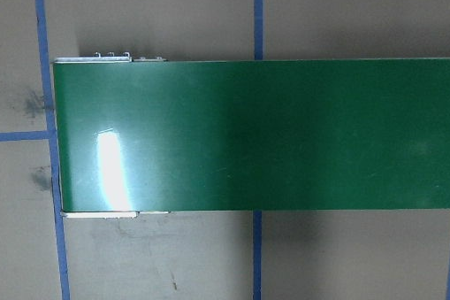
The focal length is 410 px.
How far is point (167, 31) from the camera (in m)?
0.45
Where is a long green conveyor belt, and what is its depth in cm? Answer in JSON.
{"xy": [268, 134], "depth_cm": 40.0}
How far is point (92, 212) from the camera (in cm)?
41.8
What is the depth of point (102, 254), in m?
0.50
